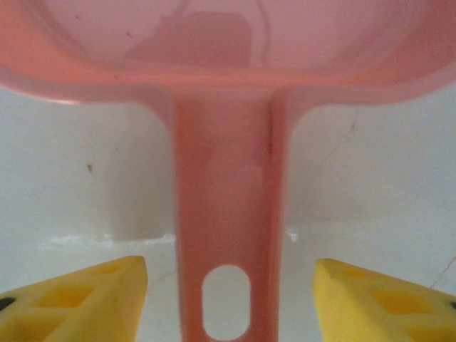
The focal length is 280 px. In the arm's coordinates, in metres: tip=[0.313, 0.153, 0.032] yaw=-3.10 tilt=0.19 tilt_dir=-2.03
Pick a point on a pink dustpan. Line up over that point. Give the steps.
Pink dustpan: pixel (230, 70)
Spot straight below the gripper: (229, 262)
Gap right in the picture ≈ 0.002 m
Gap up in the picture ≈ 0.064 m
Picture right, in the arm's axes = (cos(yaw), sin(yaw)) = (cos(-3.10), sin(-3.10)) = (-0.999, -0.042)
Picture up, in the arm's axes = (-sin(yaw), cos(yaw)) = (0.042, -0.999)
Move = gap right · picture right + gap up · picture up = 0.002 · (-0.999, -0.042) + 0.064 · (0.042, -0.999) = (0.001, -0.064) m
New position = tip + move = (0.313, 0.153) + (0.001, -0.064) = (0.314, 0.089) m
Length of the move = √(0.001² + (-0.064)²) = 0.064 m
Already lined up (within 0.02 m)? 0.064 ≥ 0.02, so no
